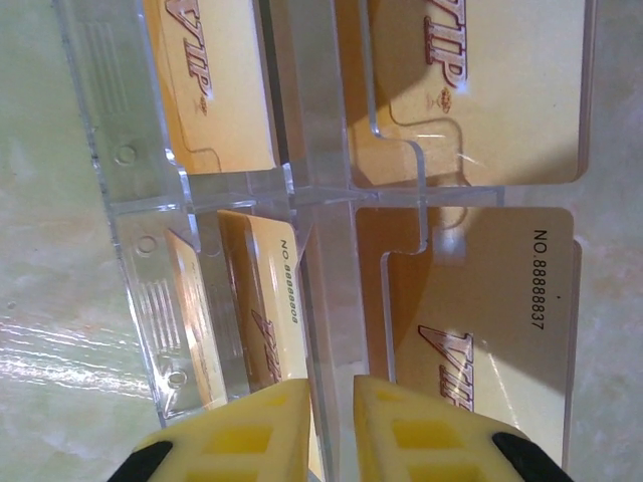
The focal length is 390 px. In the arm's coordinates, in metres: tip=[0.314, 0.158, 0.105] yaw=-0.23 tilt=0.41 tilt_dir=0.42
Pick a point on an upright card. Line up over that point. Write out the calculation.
Upright card: at (275, 301)
Where the gripper would land: (304, 351)
Offset right in the picture: about -0.006 m
Offset up in the picture: about 0.012 m
Picture right, in the arm's axes = (cos(yaw), sin(yaw)) = (cos(-0.23), sin(-0.23)) = (0.974, -0.228)
Picture up, in the arm's axes = (-sin(yaw), cos(yaw)) = (0.228, 0.974)
Move = offset right * picture right + offset up * picture up = -0.006 * (0.974, -0.228) + 0.012 * (0.228, 0.974) = (-0.003, 0.013) m
Goal = tip + move = (0.314, 0.158) + (-0.003, 0.013) = (0.311, 0.171) m
Length of the move = sqrt((-0.003)^2 + 0.013^2) = 0.013 m
Lined up before the move (within 0.02 m)? 0.013 < 0.02, so yes
